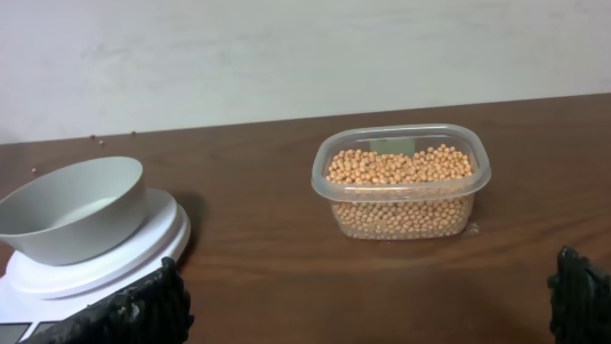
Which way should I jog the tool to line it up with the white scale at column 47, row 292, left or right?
left
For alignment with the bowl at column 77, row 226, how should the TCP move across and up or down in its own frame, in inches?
left: 8.8; down: 3.7
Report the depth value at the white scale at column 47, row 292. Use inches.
11.5
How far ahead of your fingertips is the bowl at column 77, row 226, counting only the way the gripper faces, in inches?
6.6
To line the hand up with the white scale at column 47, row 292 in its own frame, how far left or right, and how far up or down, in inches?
left: 9.9; down: 5.6
